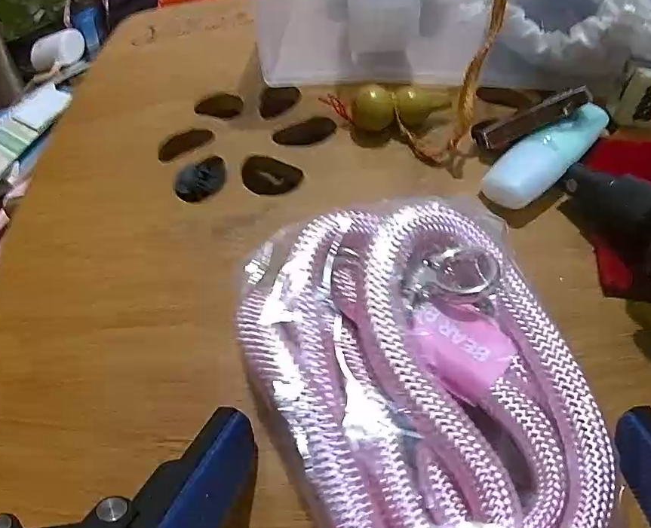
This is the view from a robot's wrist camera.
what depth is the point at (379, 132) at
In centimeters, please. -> Approximately 19 cm
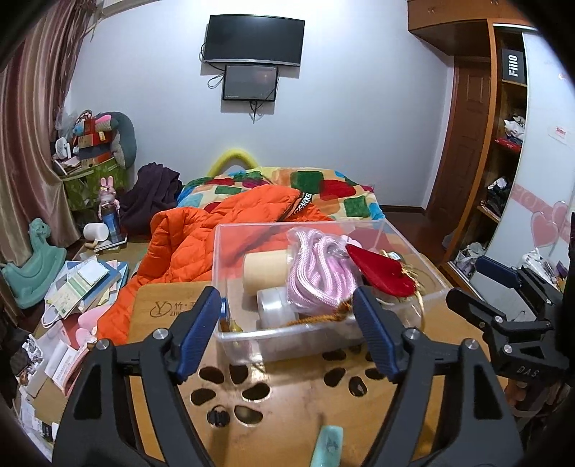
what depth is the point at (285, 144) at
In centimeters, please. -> Approximately 172 cm
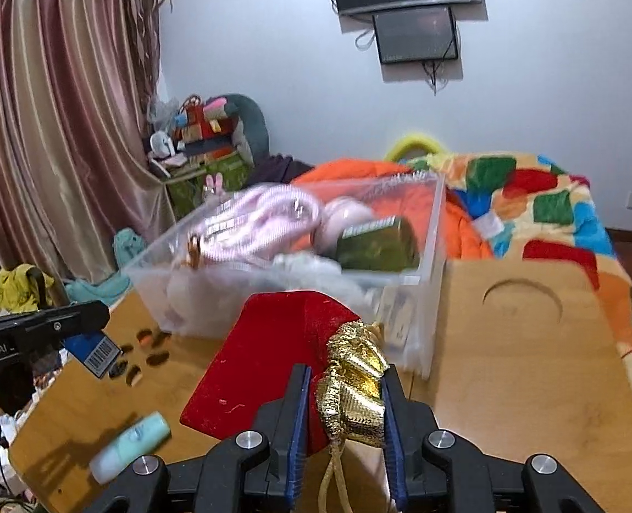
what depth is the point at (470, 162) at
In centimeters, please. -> Approximately 94 cm
